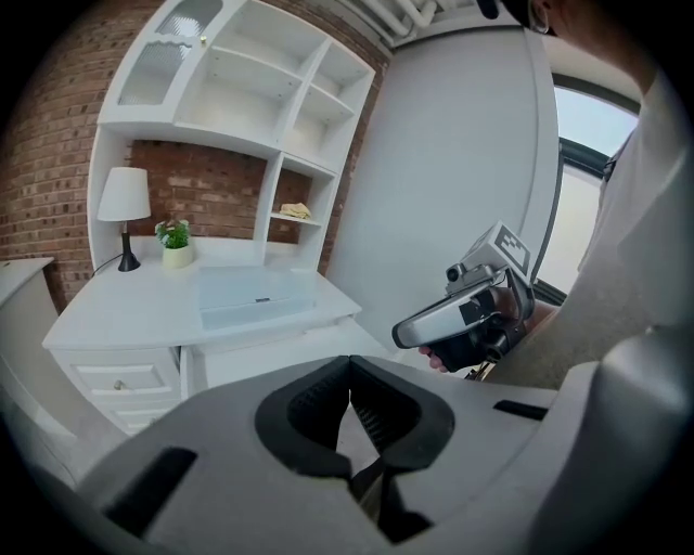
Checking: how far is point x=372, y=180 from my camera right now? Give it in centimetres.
95.7 cm.
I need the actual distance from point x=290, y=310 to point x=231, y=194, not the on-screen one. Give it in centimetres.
The distance is about 70.1 cm.
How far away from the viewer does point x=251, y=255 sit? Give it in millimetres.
802 mm.
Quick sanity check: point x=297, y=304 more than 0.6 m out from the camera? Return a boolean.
False
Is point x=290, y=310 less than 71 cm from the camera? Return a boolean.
True
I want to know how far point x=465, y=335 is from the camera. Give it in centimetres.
14.9 cm.
